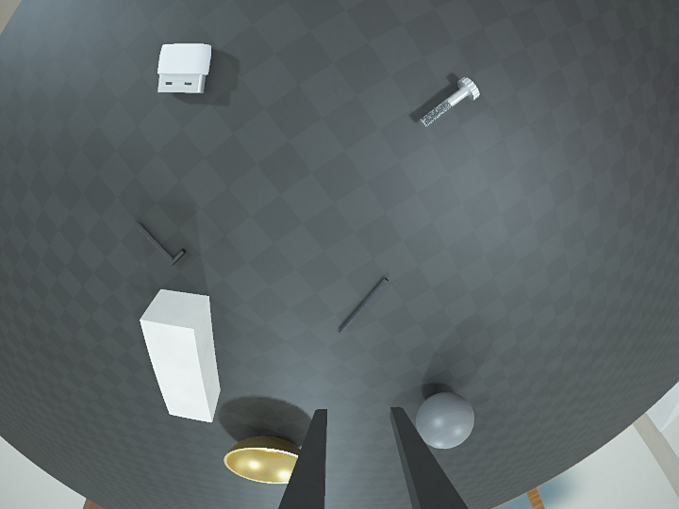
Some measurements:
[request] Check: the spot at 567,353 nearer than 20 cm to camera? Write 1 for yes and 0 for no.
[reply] 0
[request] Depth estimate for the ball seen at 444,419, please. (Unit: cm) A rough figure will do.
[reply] 24
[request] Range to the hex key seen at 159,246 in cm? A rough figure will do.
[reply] 19
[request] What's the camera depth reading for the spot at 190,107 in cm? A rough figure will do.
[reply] 16
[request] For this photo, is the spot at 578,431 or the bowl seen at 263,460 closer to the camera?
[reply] bowl seen at 263,460
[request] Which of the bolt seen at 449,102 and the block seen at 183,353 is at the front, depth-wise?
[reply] bolt
